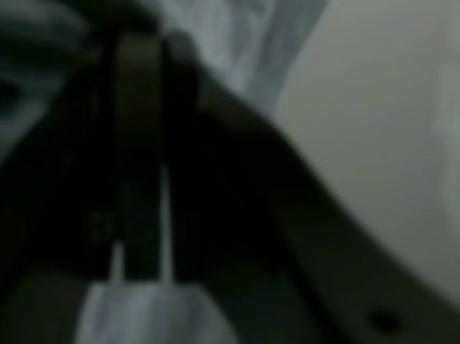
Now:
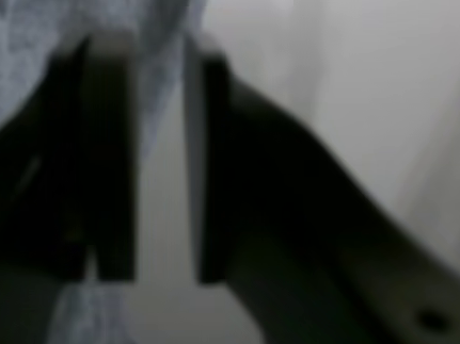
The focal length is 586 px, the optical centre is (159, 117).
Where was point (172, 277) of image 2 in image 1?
hidden
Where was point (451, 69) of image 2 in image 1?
out of view
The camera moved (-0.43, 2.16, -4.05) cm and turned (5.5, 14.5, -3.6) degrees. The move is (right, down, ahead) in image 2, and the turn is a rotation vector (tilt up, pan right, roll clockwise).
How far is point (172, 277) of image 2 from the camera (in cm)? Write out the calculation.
Match in image 1: hidden, so can't triangulate
Estimated depth ≈ 28.8 cm
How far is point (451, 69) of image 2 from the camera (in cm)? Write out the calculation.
Match in image 1: out of view, so can't triangulate
Estimated depth ≈ 43.4 cm
